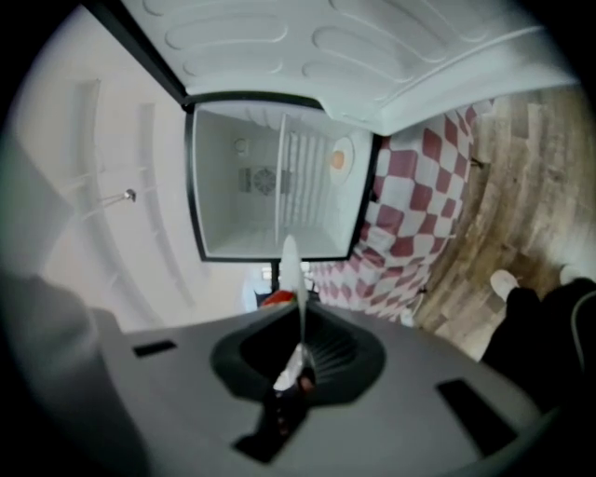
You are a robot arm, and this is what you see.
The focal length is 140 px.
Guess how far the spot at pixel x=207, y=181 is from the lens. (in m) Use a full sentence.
The spot at pixel x=207, y=181 sits 0.309 m from the camera.
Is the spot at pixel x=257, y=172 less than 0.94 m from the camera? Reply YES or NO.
YES
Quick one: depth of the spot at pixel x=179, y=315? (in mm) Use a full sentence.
From the lens, the spot at pixel x=179, y=315 is about 2750 mm away.
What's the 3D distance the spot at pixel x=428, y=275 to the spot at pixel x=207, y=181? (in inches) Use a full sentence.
Taking depth into account, the spot at pixel x=428, y=275 and the spot at pixel x=207, y=181 are 34.2 in apart.
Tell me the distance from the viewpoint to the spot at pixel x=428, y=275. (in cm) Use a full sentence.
From the viewpoint of this photo, the spot at pixel x=428, y=275 is 47.1 cm away.
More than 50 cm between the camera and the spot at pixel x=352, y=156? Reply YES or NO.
NO
